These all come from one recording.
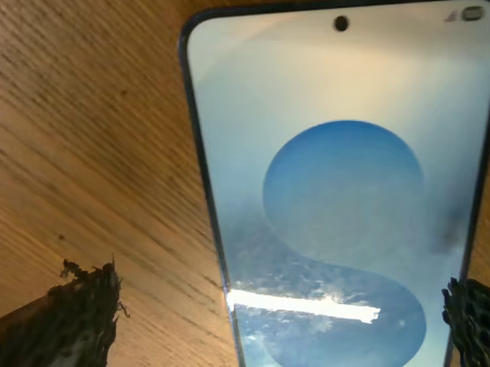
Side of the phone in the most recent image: right.
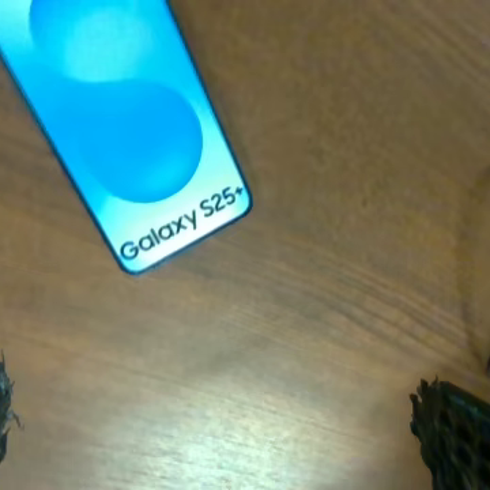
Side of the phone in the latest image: left.
